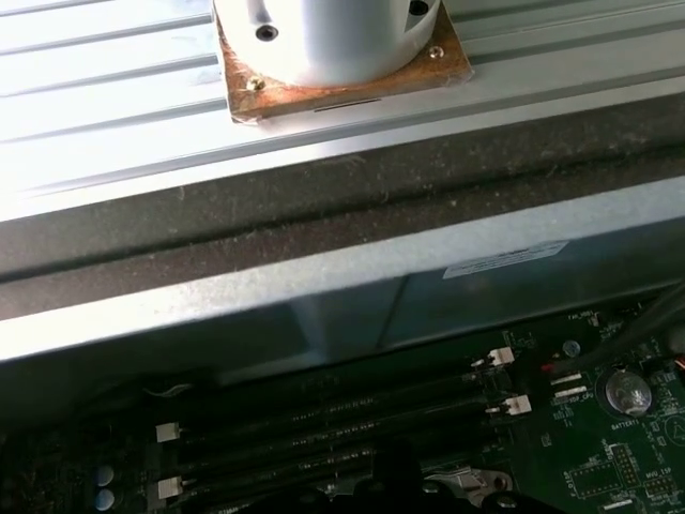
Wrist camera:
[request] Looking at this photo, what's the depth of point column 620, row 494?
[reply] Roughly 176 mm
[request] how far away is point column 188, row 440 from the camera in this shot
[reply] Roughly 177 mm
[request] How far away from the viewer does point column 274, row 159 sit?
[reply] Roughly 254 mm
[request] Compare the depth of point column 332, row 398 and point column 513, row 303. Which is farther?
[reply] Point column 332, row 398
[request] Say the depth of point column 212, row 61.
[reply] Roughly 284 mm
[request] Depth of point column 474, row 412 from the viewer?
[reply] Roughly 185 mm
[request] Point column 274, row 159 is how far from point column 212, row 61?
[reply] Roughly 92 mm
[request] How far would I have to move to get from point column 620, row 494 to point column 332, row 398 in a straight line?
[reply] Roughly 128 mm
